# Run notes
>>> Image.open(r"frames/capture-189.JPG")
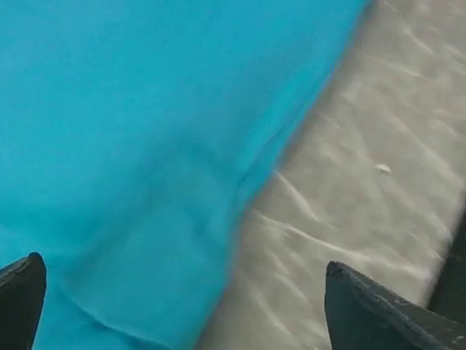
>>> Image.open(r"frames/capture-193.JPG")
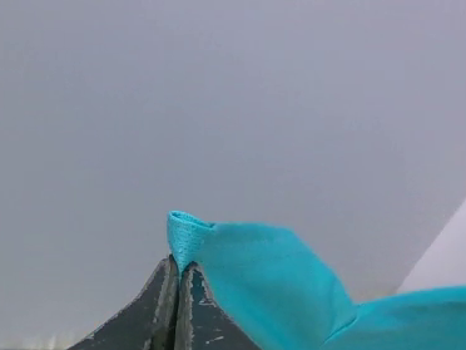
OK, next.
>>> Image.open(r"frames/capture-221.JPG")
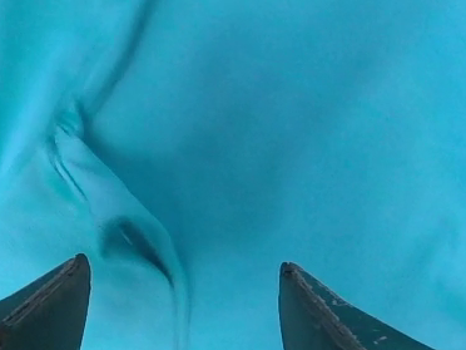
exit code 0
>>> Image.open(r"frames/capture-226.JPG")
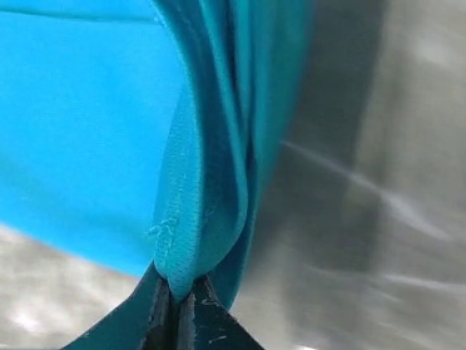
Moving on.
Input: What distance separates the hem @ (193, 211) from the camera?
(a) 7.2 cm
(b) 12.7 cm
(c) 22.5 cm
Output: (b) 12.7 cm
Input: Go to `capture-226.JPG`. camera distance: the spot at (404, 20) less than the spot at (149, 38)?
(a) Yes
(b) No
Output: (a) Yes
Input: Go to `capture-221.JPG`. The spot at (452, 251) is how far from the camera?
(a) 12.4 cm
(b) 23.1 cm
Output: (b) 23.1 cm
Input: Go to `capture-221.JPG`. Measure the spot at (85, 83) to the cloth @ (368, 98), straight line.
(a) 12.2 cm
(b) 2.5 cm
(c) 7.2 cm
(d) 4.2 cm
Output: (a) 12.2 cm
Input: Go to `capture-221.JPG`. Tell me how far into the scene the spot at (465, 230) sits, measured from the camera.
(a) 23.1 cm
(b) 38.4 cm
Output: (a) 23.1 cm
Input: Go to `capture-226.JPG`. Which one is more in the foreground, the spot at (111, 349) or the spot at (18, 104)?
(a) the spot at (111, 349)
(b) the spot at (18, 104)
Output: (a) the spot at (111, 349)
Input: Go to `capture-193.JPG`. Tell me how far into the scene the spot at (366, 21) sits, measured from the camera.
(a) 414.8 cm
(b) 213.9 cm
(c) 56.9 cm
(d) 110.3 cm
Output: (c) 56.9 cm
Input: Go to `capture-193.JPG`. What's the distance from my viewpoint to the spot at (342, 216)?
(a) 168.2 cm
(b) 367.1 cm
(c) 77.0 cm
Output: (c) 77.0 cm
